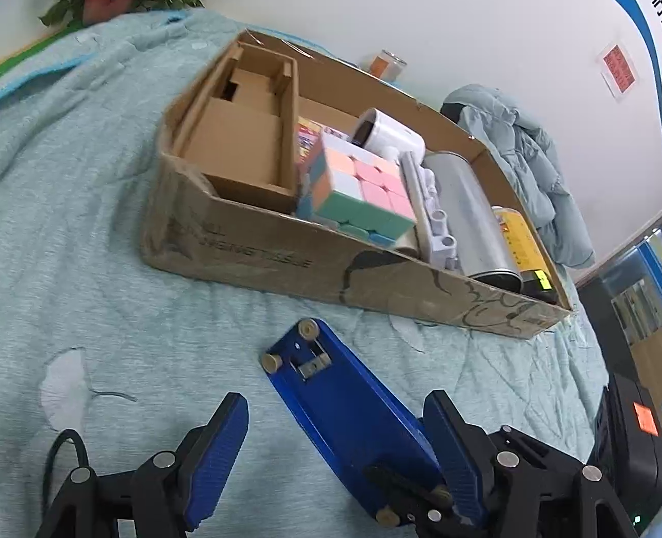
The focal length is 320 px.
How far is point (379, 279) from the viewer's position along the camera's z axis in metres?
0.223

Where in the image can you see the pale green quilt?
[53,244]

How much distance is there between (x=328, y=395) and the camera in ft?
0.566

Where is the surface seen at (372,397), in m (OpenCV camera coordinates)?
(0.023, 0.070, 0.160)

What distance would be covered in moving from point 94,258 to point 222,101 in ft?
0.592

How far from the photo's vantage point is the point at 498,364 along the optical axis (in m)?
0.303

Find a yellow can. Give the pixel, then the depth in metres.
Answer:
(521, 244), 0.303 metres

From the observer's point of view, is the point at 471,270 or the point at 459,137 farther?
the point at 459,137

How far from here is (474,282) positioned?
232mm

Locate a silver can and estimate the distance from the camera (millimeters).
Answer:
(473, 218), 270 millimeters

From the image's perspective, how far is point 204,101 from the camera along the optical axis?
21.0 centimetres

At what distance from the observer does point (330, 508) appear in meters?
0.150

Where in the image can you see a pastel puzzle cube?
[360,188]

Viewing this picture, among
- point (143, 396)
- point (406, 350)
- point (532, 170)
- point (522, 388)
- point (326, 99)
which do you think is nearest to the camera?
point (143, 396)

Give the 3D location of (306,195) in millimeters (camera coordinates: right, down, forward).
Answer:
(-15, -45, 189)

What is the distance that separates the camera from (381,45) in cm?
79.9

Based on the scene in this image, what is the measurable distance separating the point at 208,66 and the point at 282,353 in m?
0.254

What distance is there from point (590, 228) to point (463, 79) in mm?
1509

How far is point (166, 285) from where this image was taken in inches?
7.43

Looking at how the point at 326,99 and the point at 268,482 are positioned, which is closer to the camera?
the point at 268,482

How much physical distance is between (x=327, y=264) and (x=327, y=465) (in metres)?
0.129
